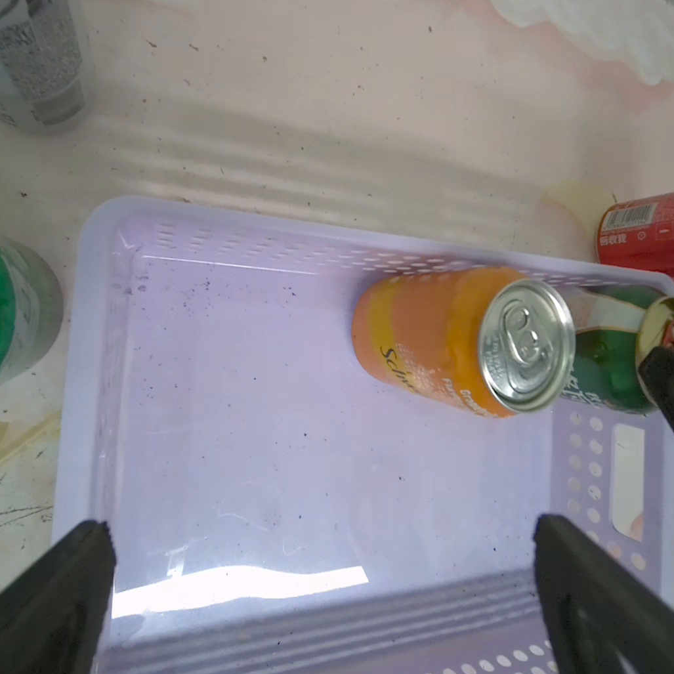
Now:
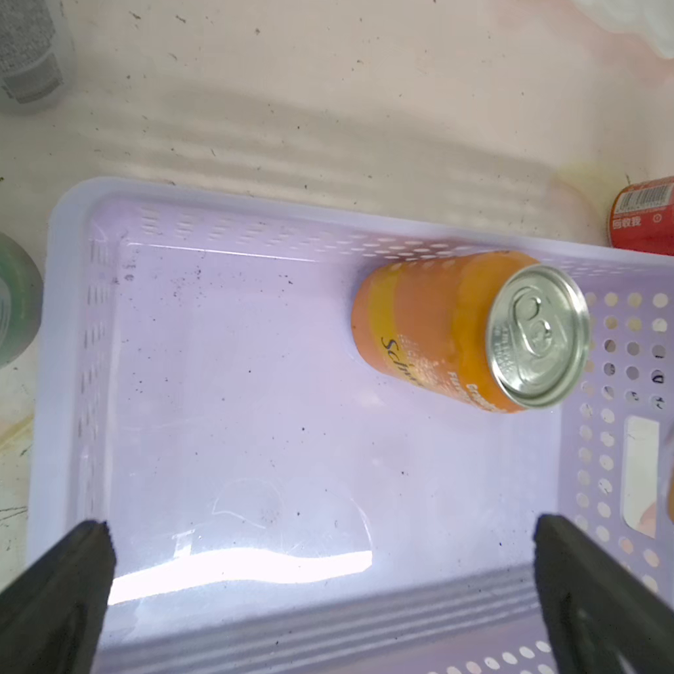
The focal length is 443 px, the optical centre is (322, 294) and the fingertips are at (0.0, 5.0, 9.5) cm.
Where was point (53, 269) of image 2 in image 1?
[81, 280]
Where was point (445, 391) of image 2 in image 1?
[441, 397]
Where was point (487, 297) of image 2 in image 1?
[479, 309]
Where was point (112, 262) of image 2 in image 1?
[127, 273]
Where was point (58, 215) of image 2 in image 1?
[87, 230]
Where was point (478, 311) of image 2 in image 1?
[471, 321]
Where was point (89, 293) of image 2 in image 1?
[110, 302]
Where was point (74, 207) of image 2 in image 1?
[102, 222]
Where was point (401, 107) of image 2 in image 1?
[398, 130]
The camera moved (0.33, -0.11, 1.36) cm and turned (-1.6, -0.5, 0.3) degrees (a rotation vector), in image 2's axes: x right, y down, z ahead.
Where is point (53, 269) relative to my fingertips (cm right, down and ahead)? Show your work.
Same point in image 1: (81, 280)
Lens distortion: small
Corrected for the turn = (81, 280) rotated by (1.6, 0.5, -0.3) degrees = (86, 269)
Shift in x = 86 − 53 = 33 px
Pixels from centre = 86 − 322 = -236 px
Depth = (focal length × move right − pixels from centre × move ahead) / shift = (443 × 0.33 − (-236) × 1.36) / 33 = (146.19 − (-320.96)) / 33 = 467.15 / 33 = 14.2 cm
Right of the camera = (x − centre x) × depth / focal length = (53 − 322) × 14.2 / 443 = -8.6 cm
Down from the camera = (y − centre y) × depth / focal length = (269 − 294) × 14.2 / 443 = -0.8 cm
From the fingertips = (right, down, depth) − fingertips = (-8.6, -0.8, 14.2) − (0.0, 5.0, 9.5) = (-8.6, -5.8, 4.7) cm
Is that point where the fingertips would close? no
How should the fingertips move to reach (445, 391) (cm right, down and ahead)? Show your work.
Same point in image 1: (441, 397)
Lens distortion: small
Corrected for the turn = (441, 397) rotated by (1.6, 0.5, -0.3) degrees = (445, 384)
Shift in y = 384 − 391 = -7 px, too small to triangulate
Depth ≈ 19.8 cm
Right of the camera ≈ 5.5 cm
Down from the camera ≈ 4.1 cm
From the fingertips = (right, down, depth) − fingertips = (5.5, 4.1, 19.8) − (0.0, 5.0, 9.5) = (5.5, -0.9, 10.3) cm
Is that point where the fingertips would close? no
